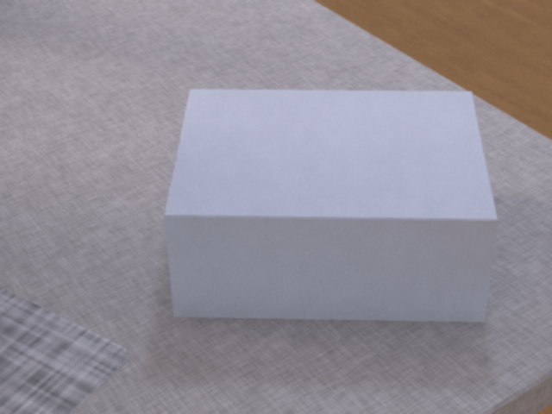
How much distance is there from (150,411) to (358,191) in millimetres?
166

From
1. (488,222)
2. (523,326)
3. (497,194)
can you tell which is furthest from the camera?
(497,194)

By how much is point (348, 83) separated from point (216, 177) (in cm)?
26.2

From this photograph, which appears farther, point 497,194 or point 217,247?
point 497,194

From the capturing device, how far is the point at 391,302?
0.621m

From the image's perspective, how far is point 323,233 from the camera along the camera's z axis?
592mm

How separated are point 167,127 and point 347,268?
248 millimetres

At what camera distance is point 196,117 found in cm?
66.9

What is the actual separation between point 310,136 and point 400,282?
0.348 ft

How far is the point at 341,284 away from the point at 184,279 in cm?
9.0

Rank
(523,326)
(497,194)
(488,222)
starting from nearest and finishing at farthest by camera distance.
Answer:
(488,222) < (523,326) < (497,194)

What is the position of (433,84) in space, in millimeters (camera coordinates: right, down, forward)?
(124, -97, 846)

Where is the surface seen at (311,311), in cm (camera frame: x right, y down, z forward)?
(2.1, 6.1, 62.8)

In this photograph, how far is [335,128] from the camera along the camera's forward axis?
65.7cm

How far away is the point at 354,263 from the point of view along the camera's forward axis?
0.604 meters

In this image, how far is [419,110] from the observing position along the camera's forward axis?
0.672m

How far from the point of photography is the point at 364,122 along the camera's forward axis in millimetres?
662

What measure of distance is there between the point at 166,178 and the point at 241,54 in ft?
0.595

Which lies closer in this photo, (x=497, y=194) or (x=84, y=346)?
(x=84, y=346)

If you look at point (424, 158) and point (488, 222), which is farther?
point (424, 158)

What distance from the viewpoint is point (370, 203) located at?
23.43 inches

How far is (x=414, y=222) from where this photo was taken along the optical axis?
585 millimetres

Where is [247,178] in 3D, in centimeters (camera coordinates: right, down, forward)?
(-1.6, -1.6, 61.6)
